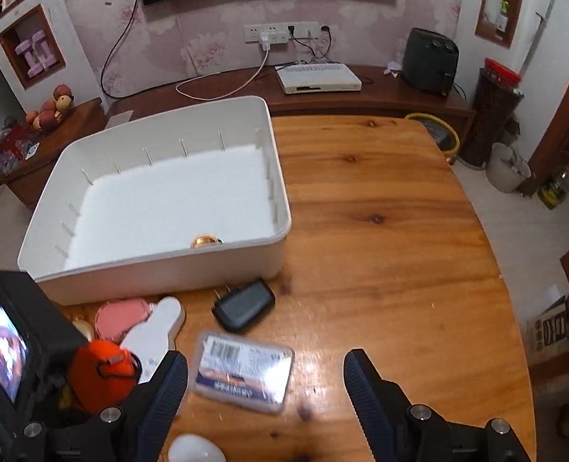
I'm checking: the surface at (249, 91) further than 200 centimetres from the camera? True or false? Answer: false
Depth check: which is nearer the camera, the surface at (238, 249) or the surface at (359, 81)? Answer: the surface at (238, 249)
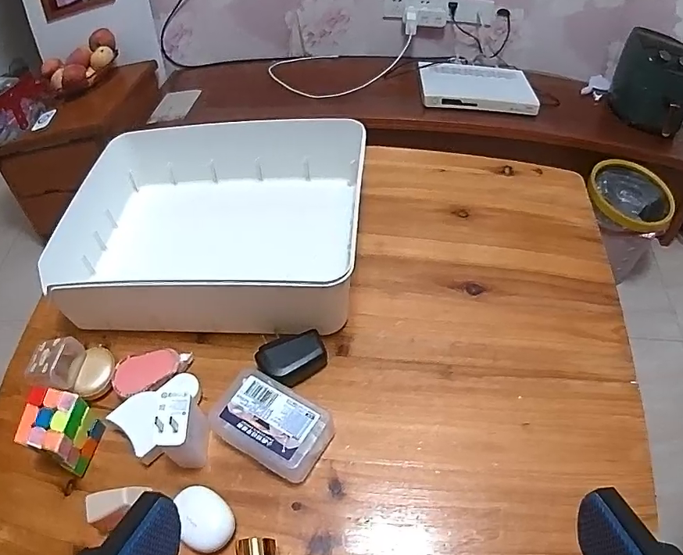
I'm checking: the surface at (55, 86) further than 60 centimetres from the camera? True or false? Answer: true
Depth check: which is nearer the camera, the surface at (368, 284) or the surface at (443, 482)? Answer: the surface at (443, 482)
